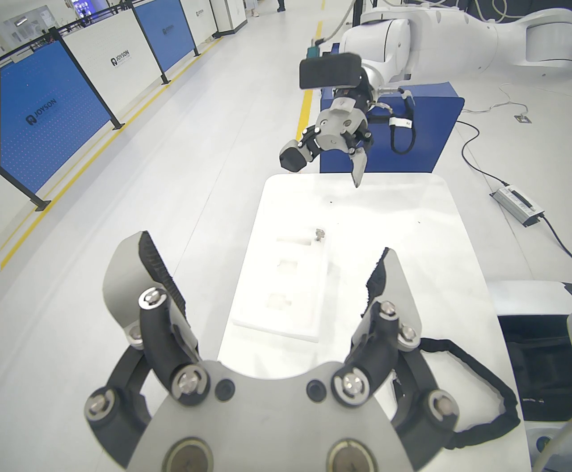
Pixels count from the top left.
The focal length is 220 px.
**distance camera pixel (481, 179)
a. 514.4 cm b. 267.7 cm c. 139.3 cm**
c.

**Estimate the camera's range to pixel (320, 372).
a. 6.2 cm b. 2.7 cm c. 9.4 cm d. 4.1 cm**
a.

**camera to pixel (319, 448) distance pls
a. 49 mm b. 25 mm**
a.

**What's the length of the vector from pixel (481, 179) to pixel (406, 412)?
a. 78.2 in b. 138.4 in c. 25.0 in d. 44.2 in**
a.

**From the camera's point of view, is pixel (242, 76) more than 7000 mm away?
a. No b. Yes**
a.

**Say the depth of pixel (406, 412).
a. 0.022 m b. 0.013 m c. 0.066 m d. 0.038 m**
c.

